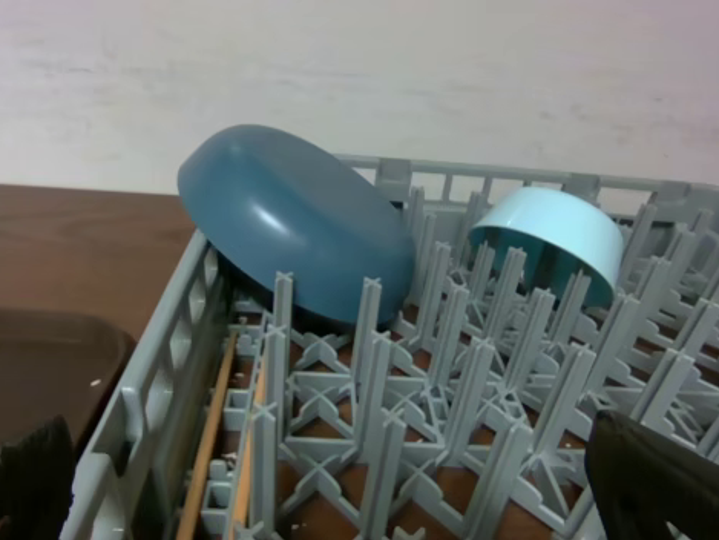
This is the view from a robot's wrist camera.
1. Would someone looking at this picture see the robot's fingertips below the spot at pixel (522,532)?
No.
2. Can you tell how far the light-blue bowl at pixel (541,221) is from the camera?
Roughly 350 mm.
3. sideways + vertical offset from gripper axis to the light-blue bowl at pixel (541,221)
The gripper should go 145 mm to the right and 41 mm down.
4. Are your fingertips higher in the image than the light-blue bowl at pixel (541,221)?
No.
